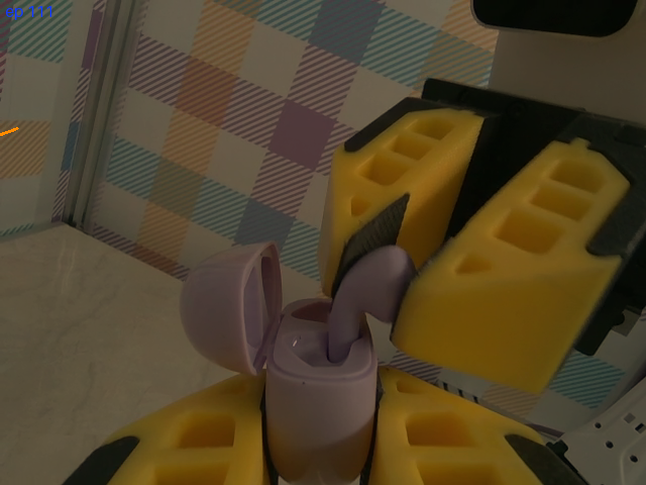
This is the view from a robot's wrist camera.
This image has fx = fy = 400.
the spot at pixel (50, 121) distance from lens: 610 millimetres.
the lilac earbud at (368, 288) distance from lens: 72 millimetres.
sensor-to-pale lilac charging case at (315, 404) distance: 65 millimetres.
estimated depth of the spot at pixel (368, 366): 69 millimetres.
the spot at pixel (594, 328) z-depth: 120 millimetres.
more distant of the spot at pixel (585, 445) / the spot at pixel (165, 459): The spot at pixel (585, 445).
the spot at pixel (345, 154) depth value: 102 millimetres.
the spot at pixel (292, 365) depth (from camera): 68 millimetres.
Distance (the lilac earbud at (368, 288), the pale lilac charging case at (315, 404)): 22 millimetres.
